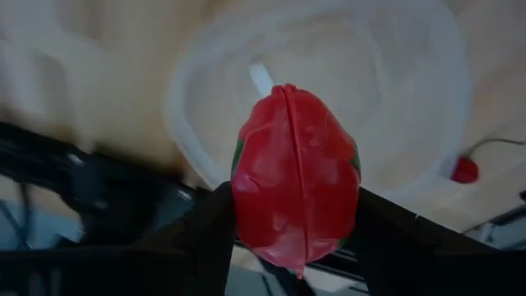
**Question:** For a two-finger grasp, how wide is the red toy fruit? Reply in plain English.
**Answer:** Probably around 4.0 centimeters.

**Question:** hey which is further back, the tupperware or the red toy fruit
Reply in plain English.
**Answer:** The tupperware lies farther out.

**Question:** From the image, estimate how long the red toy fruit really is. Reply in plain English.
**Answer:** It's about 5.8 centimeters long.

